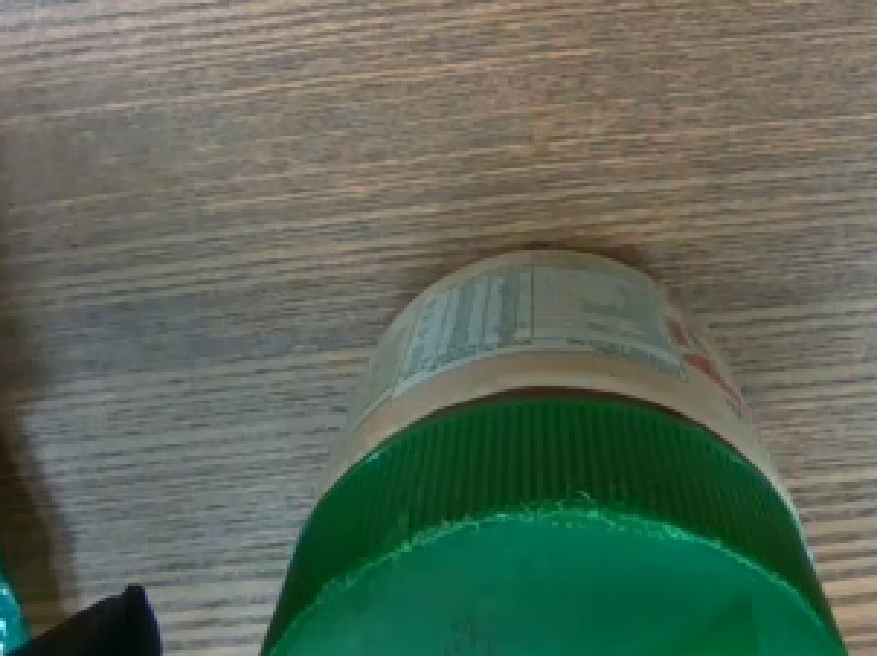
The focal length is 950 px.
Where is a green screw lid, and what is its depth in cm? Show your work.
Position in the image: (544, 625)
Edge pixels: (277, 609), (826, 609)
Apparent size = 826 - 277 = 549 px
Actual size: about 5.5 cm
Distance from the camera = focal length * actual size / apparent size = 950 * 5.5 / 549 = 9.5 cm
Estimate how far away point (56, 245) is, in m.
0.164
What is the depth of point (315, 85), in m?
0.156
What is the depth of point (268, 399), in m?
0.175
